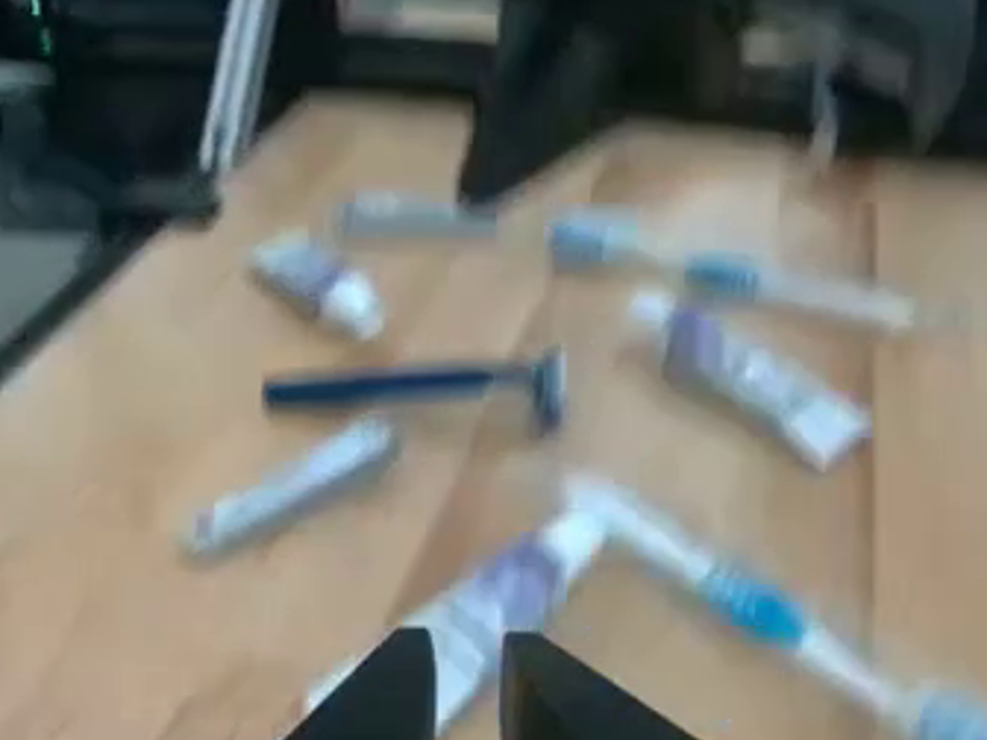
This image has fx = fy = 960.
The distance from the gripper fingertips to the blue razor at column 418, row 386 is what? 268mm.
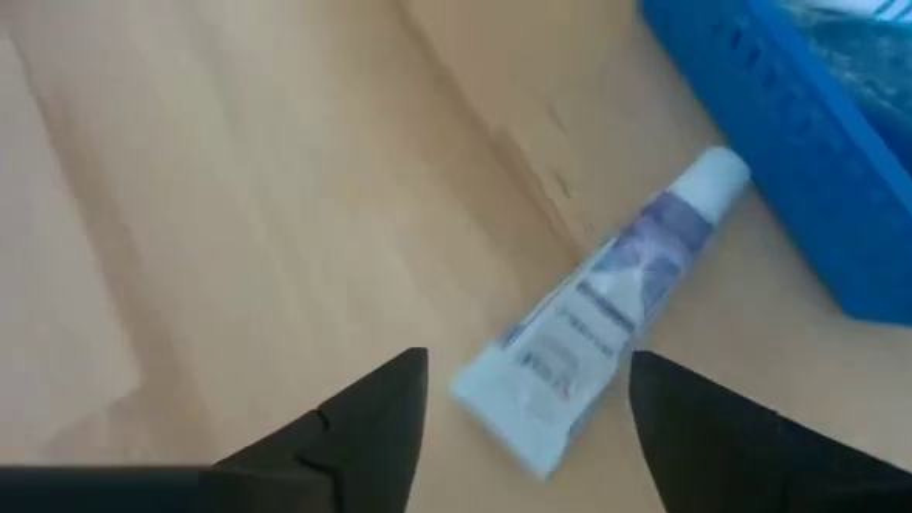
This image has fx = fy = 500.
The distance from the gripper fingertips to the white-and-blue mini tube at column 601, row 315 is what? 32mm.
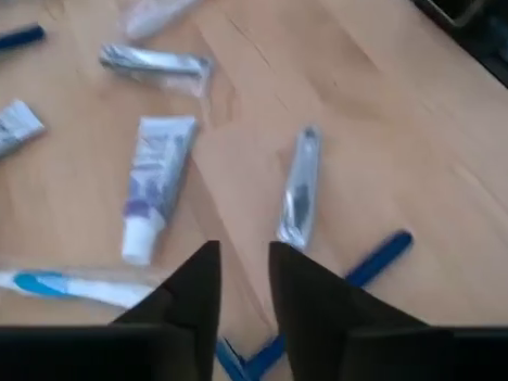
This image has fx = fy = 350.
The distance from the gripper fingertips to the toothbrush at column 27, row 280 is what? 140mm.
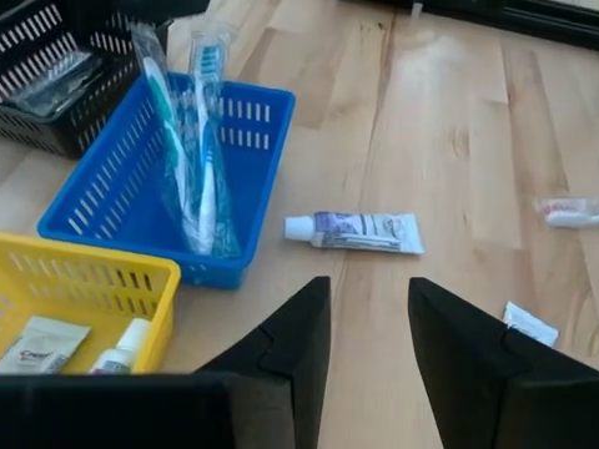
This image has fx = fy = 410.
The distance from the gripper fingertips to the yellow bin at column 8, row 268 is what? 207mm.
